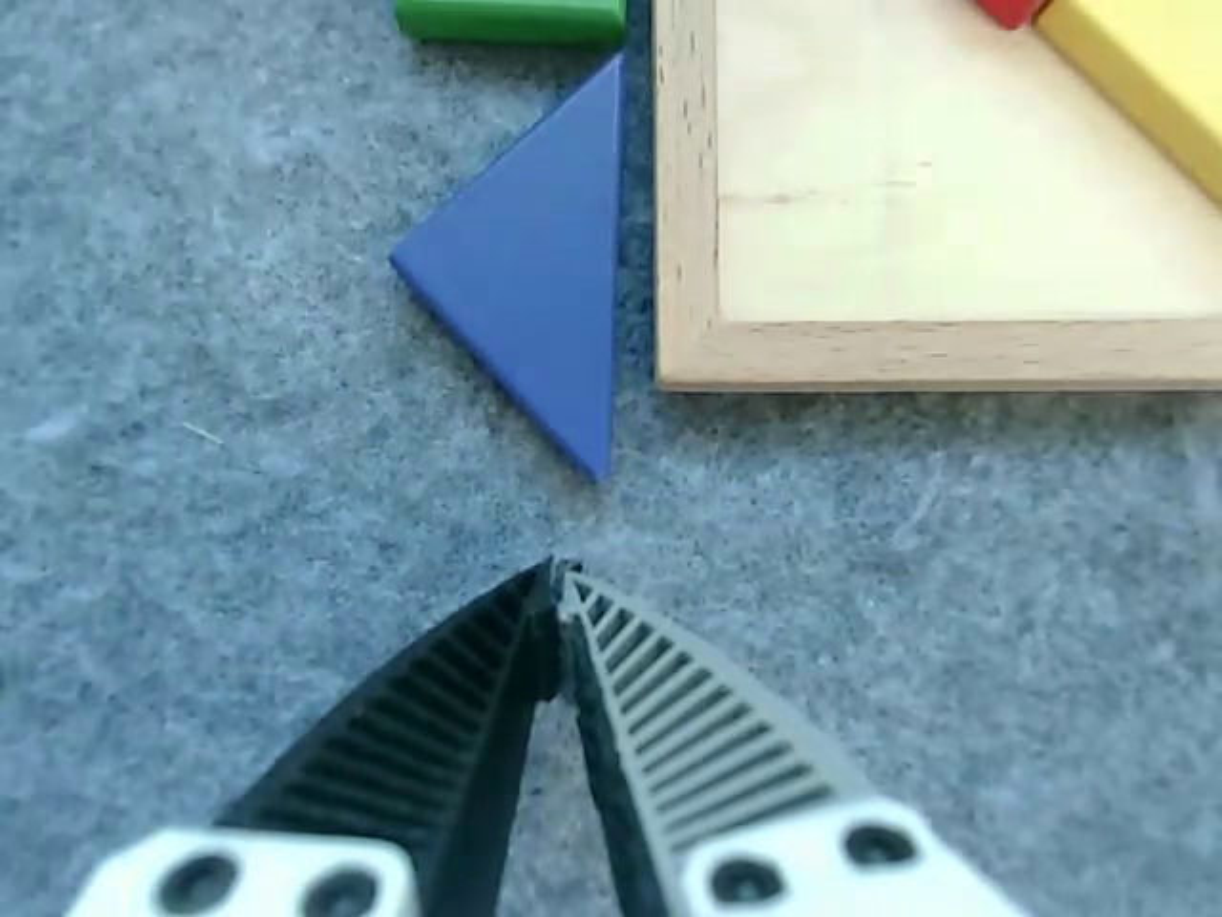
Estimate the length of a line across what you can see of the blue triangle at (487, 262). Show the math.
True size ≈ 3.3 cm
Opposite edges: (392, 260), (615, 267)
Apparent size = √((615 - 392)² + (267 - 260)²) = 223 px
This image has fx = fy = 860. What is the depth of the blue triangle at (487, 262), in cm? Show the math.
Distance from the camera = focal length × true size / apparent size = 860 × 3.3 / 223 = 12.7 cm
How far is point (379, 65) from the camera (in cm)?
13.9
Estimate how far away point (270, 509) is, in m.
0.13
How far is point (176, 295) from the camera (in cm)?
13.6
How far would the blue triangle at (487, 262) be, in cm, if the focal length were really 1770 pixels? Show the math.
Distance from the camera = focal length × true size / apparent size = 1770 × 3.3 / 223 = 26.2 cm
